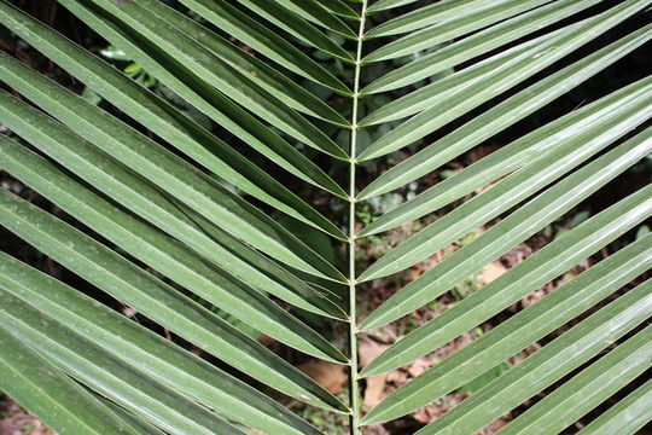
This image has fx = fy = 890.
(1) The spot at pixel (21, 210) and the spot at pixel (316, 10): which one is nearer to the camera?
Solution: The spot at pixel (21, 210), it seems.
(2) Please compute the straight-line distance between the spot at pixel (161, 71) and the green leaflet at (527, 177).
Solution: Approximately 32.3 cm.
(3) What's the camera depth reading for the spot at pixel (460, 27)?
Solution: Roughly 82.8 cm from the viewpoint.
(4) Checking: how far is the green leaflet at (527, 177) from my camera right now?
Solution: The camera is 76.3 cm from the green leaflet at (527, 177).
